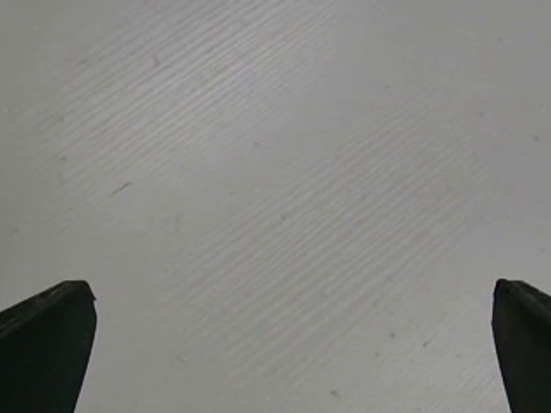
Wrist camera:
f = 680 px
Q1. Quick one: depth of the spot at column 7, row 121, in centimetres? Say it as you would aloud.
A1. Thirty-three centimetres

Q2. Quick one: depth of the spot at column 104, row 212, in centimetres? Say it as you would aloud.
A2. Thirty-three centimetres

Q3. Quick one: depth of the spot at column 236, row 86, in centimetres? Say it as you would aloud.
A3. Thirty-six centimetres

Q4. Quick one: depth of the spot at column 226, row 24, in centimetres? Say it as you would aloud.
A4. Thirty-six centimetres

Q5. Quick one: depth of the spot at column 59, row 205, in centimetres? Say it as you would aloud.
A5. Thirty-two centimetres

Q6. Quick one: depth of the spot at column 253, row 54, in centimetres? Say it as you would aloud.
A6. Thirty-six centimetres

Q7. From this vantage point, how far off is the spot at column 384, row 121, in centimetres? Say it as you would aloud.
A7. Thirty-seven centimetres

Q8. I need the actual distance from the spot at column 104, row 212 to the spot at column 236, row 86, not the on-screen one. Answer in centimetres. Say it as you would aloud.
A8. Nine centimetres

